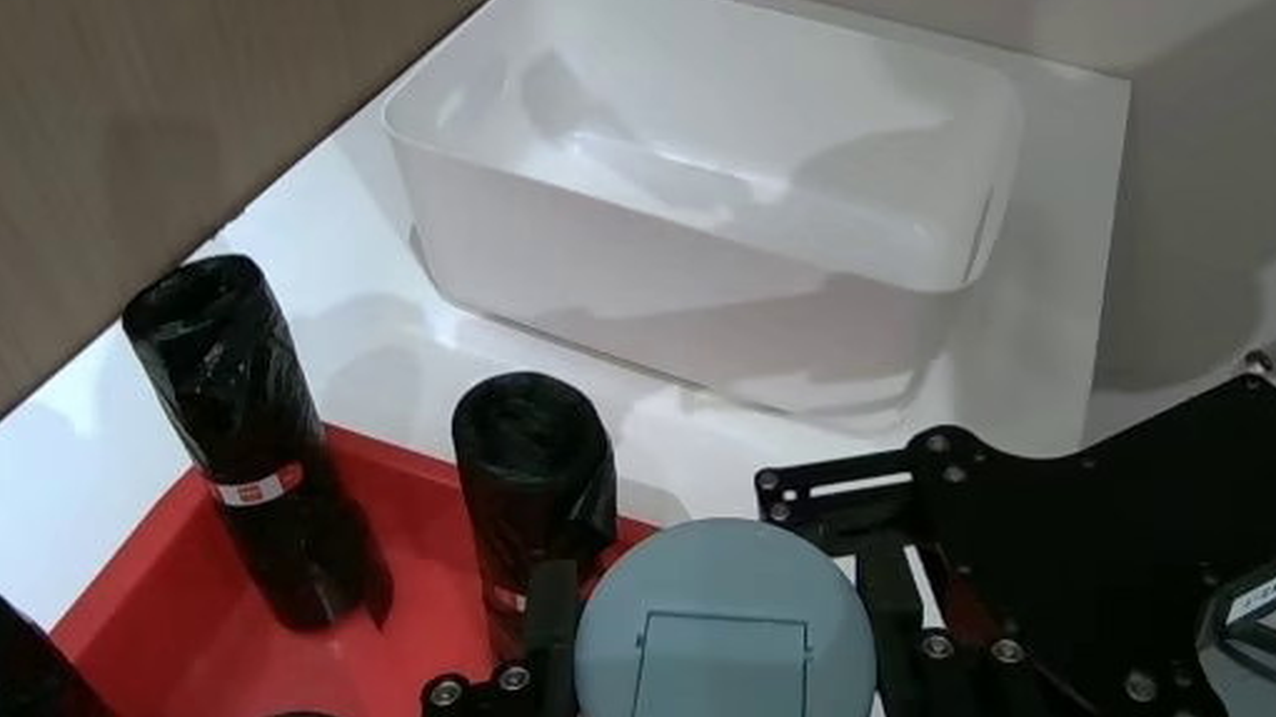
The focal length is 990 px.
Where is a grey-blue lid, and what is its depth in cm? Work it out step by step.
Pixel: (727, 640)
Endpoints: (578, 670), (872, 646)
Span in the image = √((872 − 578)² + (670 − 646)²) = 295 px
Real span ≈ 4.8 cm
Depth = focal length × real span ÷ span in the image = 990 × 4.8 ÷ 295 = 16.1 cm
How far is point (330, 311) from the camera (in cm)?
53.8
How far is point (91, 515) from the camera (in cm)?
44.4
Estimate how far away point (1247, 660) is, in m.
1.020
